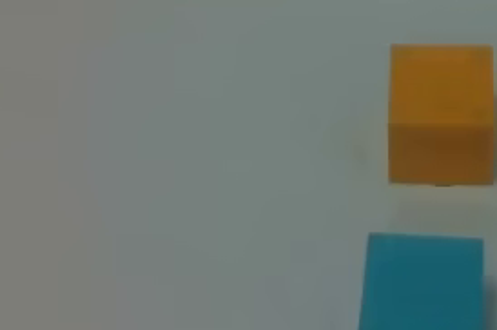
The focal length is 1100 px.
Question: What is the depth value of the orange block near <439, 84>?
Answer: 42.5cm

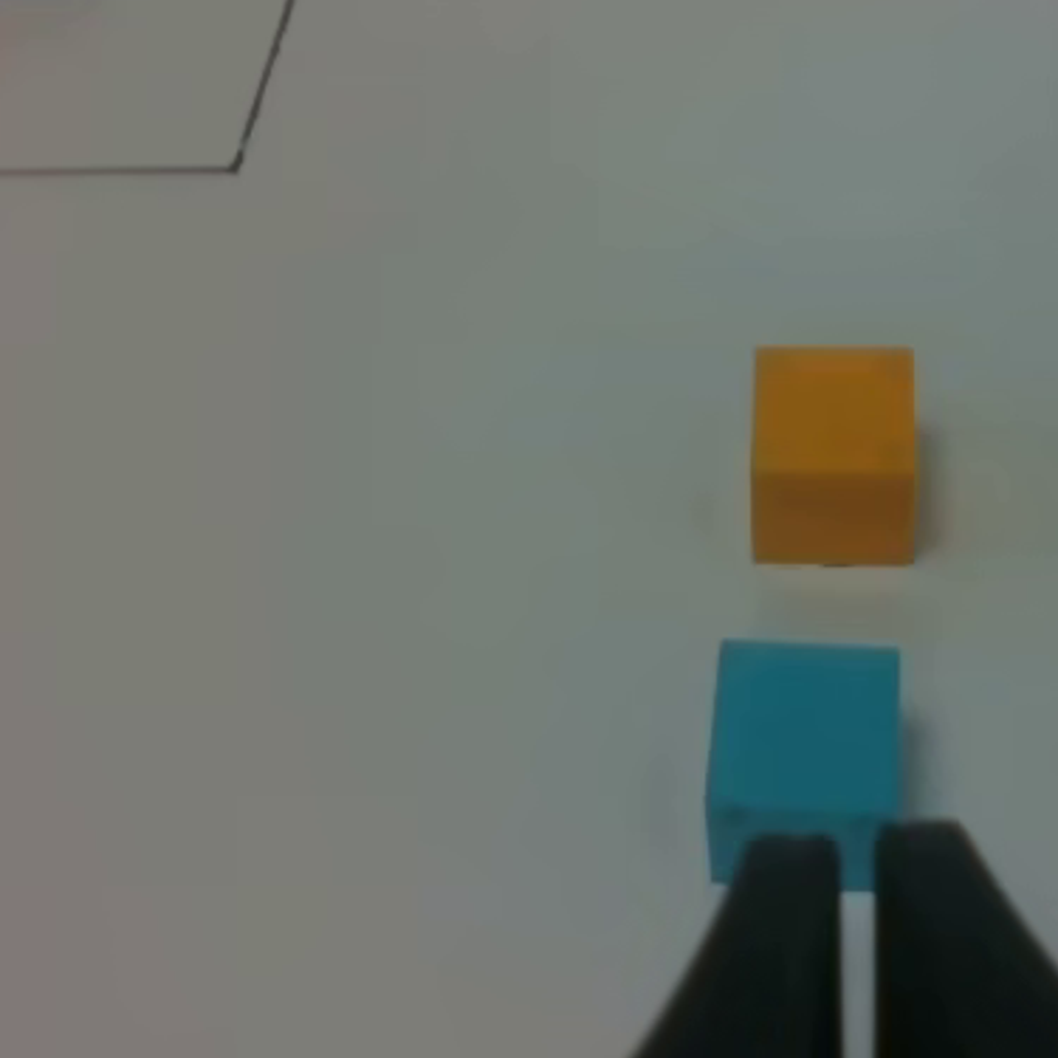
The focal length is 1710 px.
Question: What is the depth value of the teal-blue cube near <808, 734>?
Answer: 37.1cm

